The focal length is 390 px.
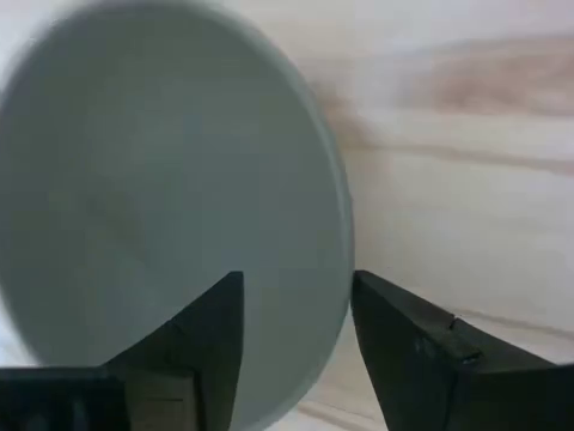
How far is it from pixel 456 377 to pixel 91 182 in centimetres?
17.0

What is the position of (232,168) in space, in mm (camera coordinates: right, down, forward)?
(-25, -22, 178)

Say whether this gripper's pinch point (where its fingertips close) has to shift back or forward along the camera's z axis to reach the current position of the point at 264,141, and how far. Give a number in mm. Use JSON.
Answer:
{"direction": "forward", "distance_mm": 61}

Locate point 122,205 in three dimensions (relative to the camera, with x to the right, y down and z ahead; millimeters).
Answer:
(-81, -5, 184)

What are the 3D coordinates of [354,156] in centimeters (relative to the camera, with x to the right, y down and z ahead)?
(2.9, -2.6, 17.1)

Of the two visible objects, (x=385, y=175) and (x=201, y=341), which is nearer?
(x=201, y=341)

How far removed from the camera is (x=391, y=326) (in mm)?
82

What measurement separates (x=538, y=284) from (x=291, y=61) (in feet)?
0.440

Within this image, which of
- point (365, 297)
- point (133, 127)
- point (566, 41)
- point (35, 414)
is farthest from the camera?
point (133, 127)

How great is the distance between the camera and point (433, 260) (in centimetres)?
16.6

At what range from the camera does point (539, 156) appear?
0.490 ft

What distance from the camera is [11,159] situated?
0.152 m

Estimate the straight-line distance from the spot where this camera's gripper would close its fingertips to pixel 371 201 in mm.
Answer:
75

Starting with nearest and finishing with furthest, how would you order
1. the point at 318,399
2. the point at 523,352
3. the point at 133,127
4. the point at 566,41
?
the point at 523,352 < the point at 566,41 < the point at 133,127 < the point at 318,399

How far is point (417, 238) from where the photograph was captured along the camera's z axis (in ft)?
0.549

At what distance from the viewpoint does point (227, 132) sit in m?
0.173

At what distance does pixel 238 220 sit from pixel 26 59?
0.345 feet

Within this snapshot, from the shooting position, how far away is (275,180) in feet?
0.569

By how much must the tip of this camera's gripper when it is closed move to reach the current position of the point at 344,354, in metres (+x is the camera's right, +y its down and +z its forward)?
(0.024, 0.047, 0.075)

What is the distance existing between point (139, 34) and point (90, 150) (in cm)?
5.9

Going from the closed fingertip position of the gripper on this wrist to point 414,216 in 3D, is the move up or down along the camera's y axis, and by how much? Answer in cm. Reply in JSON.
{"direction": "up", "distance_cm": 1.9}

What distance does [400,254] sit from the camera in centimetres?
17.1

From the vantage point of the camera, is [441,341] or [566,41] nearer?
[441,341]

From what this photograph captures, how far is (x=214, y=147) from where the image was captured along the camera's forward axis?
17.7cm

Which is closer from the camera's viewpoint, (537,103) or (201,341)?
(201,341)

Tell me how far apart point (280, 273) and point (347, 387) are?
0.216ft

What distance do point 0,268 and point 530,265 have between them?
0.703 ft
